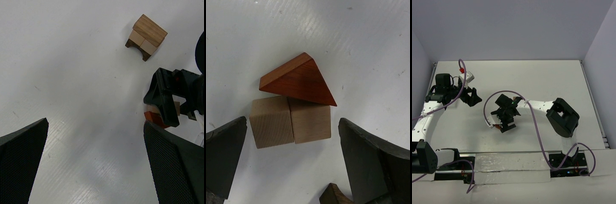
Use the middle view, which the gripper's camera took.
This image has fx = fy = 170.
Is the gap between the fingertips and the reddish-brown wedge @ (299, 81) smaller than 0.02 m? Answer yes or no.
No.

